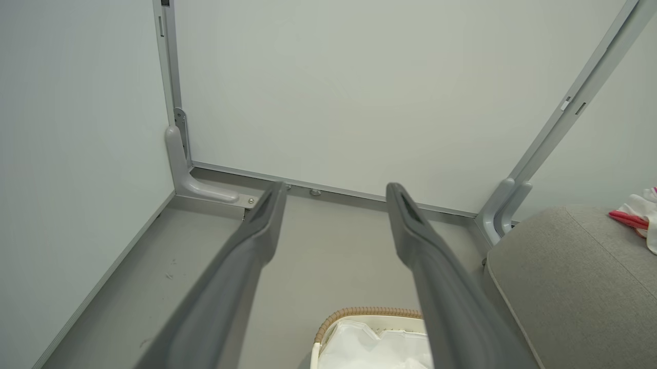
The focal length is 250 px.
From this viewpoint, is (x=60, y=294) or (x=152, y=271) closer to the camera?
(x=60, y=294)

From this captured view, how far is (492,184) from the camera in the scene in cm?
78.9

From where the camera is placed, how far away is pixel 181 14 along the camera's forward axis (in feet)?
1.774

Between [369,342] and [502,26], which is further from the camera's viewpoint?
[502,26]

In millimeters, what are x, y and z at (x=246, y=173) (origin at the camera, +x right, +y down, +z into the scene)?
(-265, -67, 793)

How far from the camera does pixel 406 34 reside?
555mm

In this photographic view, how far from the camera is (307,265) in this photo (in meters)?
0.669

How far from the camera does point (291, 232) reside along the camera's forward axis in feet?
2.454

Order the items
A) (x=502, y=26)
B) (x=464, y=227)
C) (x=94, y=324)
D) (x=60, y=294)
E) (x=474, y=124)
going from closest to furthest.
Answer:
(x=60, y=294) < (x=94, y=324) < (x=502, y=26) < (x=474, y=124) < (x=464, y=227)

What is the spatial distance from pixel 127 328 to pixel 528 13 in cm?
106.3

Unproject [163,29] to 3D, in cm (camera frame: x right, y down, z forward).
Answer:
(-32.7, -32.5, 47.1)

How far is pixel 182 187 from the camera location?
65.3 centimetres

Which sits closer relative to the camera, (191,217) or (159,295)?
(159,295)

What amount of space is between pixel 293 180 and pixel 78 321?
1.929 feet

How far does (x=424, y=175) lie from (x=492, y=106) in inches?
9.95

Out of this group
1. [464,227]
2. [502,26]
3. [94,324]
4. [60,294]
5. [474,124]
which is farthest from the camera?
[464,227]

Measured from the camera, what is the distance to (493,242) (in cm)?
78.1

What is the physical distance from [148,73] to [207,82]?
0.599 feet

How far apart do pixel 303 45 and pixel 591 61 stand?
0.703m

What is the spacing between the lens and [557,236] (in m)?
0.480

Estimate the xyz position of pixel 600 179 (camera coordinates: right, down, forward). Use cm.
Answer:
(87.5, -4.9, 76.3)

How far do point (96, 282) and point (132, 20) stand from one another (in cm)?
45.4

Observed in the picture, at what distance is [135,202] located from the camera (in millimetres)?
501
